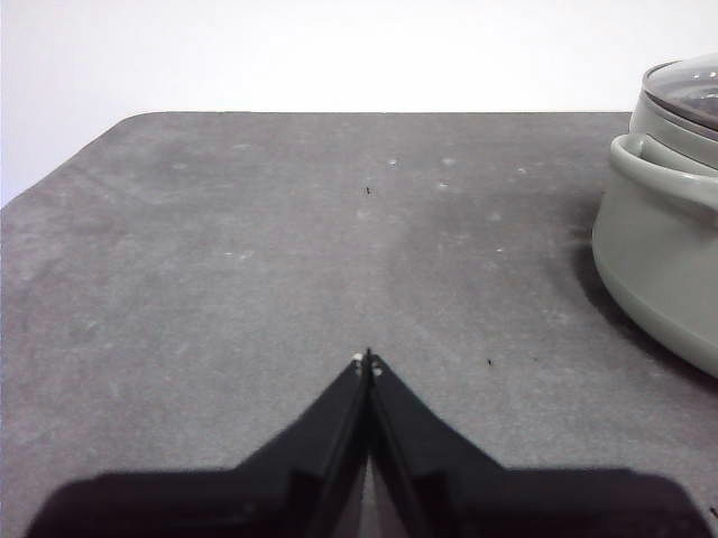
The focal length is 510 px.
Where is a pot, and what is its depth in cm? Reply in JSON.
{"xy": [656, 221], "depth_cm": 27.2}
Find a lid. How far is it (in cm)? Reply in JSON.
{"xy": [684, 86], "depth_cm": 32.8}
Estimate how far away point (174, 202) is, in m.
0.480
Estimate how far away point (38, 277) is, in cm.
37.7
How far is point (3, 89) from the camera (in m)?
0.690
